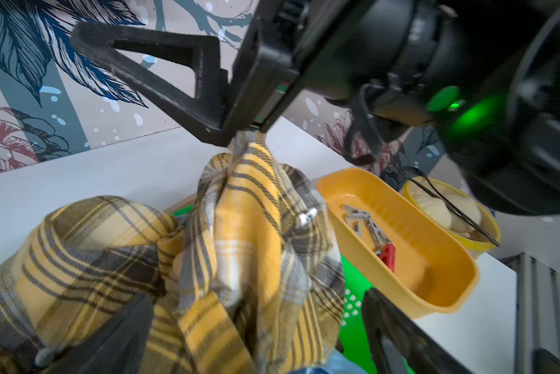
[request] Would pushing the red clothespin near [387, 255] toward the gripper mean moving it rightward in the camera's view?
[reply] no
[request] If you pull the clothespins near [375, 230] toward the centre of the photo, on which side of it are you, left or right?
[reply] left
